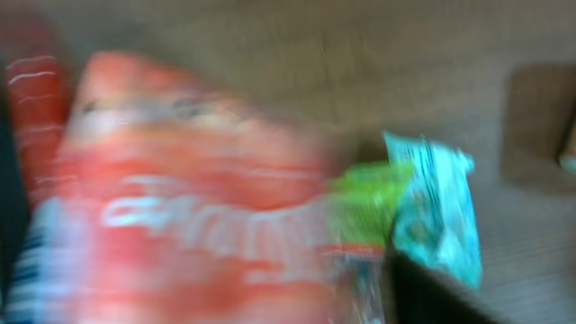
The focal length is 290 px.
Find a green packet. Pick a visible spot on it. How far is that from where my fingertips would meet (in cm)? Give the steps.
Where the fingertips would meet: at (285, 266), depth ≈ 9.5 cm
Green packet: at (369, 189), depth ≈ 23.3 cm
Ahead = object depth - fingertip depth = 23.3 - 9.5 = 13.8 cm
Right of the fingertips ≈ 6.5 cm
Down from the fingertips ≈ -1.3 cm
Distance = √(ahead² + right² + down²) = √(13.8² + 6.5² + (-1.3)²) = 15.3 cm
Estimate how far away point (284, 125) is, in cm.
26.5
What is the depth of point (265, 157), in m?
0.256
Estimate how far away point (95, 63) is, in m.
0.259
